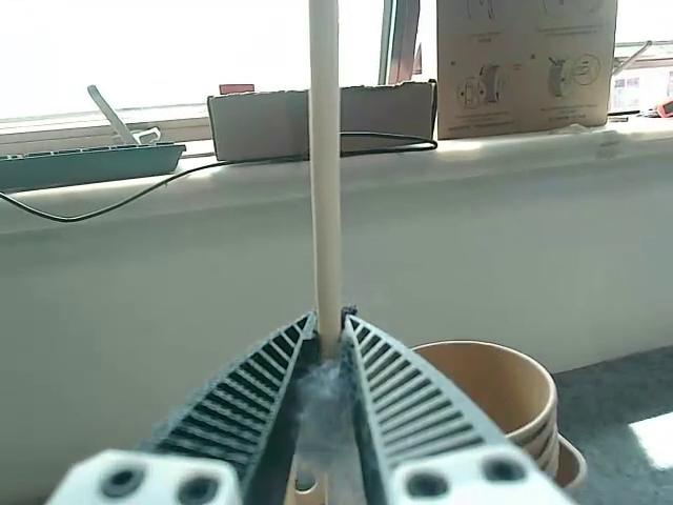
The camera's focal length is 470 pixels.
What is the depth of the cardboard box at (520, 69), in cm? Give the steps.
Physical span ≈ 19.3 cm
Edge pixels: (437, 69), (611, 69)
Span in the image = 611 - 437 = 174 px
Distance = focal length · physical span / span in the image = 470 · 19.3 / 174 = 52.1 cm
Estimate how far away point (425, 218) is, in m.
0.474
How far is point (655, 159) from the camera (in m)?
0.524
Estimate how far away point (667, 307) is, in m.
0.582
